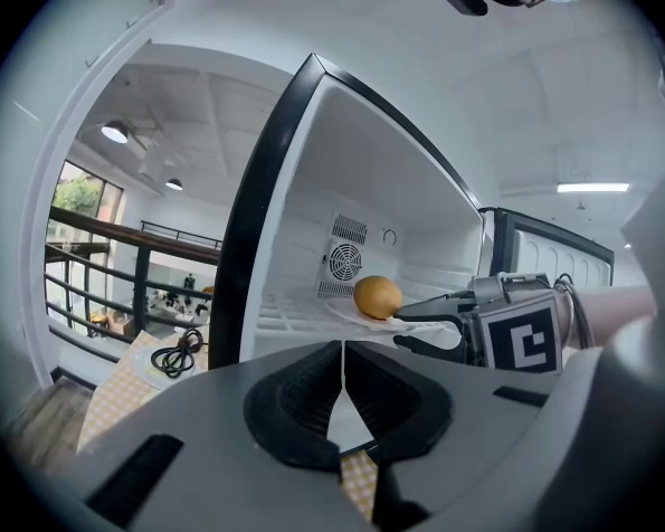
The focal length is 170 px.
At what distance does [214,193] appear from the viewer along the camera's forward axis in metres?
3.700

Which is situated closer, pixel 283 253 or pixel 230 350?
pixel 230 350

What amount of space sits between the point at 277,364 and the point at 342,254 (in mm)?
305

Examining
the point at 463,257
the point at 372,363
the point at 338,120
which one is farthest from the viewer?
the point at 463,257

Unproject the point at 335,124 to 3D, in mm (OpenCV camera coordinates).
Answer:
(2, -153, 149)

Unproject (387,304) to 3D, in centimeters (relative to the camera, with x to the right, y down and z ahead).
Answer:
(7.9, 5.7, 23.5)

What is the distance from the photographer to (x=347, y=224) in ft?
1.209

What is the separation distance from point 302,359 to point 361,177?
0.848ft

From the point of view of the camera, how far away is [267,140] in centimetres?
9.3

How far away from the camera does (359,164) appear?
0.214 m

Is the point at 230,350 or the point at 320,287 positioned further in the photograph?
the point at 320,287

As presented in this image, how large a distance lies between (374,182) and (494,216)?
26.1 centimetres

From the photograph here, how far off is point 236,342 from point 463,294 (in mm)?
227

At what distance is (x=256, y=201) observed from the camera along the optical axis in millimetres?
97

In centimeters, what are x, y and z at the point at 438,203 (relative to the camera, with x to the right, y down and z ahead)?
(19.4, -11.4, 26.4)

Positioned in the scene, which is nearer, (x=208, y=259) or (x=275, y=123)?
(x=275, y=123)

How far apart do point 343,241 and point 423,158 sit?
0.755 ft

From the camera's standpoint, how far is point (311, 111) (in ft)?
0.337

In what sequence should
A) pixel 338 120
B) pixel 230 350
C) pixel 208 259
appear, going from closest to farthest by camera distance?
pixel 230 350 < pixel 338 120 < pixel 208 259

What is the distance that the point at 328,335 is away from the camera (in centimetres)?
17.5

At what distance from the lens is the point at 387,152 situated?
180 mm

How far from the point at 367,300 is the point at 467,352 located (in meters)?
0.147

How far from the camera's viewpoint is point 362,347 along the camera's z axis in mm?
97
